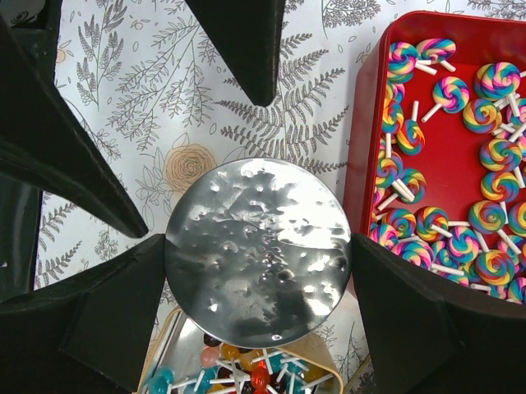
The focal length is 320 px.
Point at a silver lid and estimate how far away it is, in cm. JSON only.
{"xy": [258, 231], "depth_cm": 14.0}
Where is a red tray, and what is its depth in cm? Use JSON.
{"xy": [448, 162], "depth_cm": 24.1}
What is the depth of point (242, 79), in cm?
16.3
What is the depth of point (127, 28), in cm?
25.1
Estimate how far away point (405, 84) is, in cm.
24.0
